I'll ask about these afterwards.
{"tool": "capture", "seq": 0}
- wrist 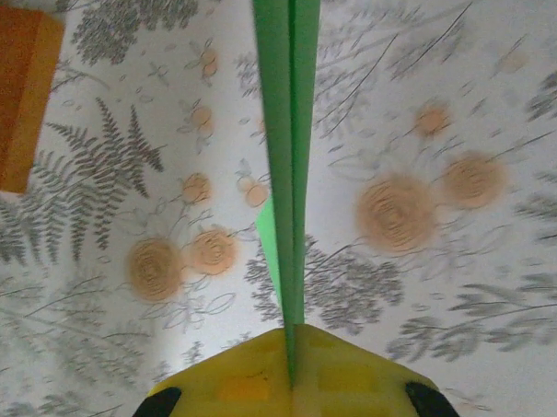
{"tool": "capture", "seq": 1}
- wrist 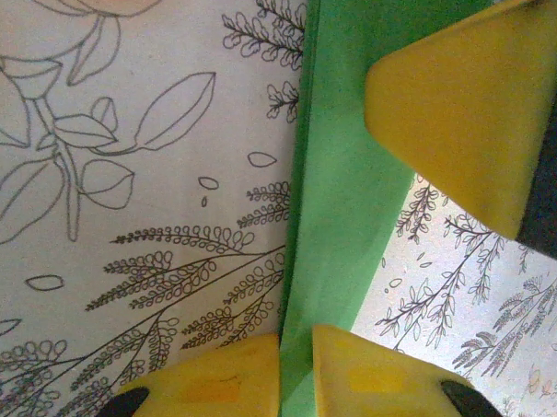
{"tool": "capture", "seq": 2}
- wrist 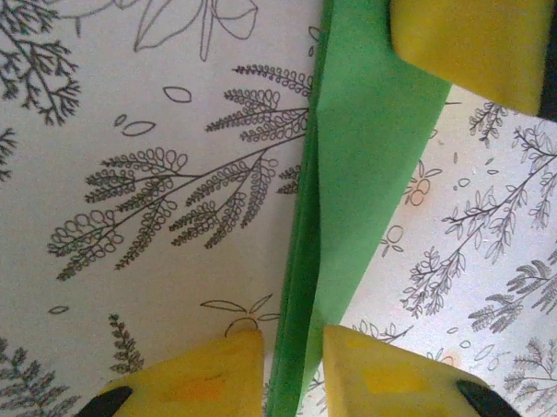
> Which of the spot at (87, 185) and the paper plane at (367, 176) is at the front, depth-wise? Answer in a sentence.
The spot at (87, 185) is nearer the lens.
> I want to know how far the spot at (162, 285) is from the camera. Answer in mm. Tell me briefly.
About 80 millimeters.
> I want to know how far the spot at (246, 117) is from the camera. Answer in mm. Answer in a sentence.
That's 79 millimeters.
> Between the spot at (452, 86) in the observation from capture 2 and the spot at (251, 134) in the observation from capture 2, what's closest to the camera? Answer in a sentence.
That would be the spot at (251, 134) in the observation from capture 2.
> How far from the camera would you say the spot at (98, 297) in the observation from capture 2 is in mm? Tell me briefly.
Looks like 74 millimeters.
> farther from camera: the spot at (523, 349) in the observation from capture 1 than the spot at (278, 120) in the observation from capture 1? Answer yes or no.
yes
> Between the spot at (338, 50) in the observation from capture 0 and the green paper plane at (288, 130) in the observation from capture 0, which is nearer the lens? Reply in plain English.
Looks like the green paper plane at (288, 130) in the observation from capture 0.
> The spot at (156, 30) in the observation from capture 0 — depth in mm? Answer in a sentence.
The depth is 233 millimeters.
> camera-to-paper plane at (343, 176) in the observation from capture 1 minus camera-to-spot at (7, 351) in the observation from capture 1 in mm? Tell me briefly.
About 26 millimeters further away.
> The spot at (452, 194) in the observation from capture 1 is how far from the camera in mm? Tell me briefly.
62 millimeters, roughly.
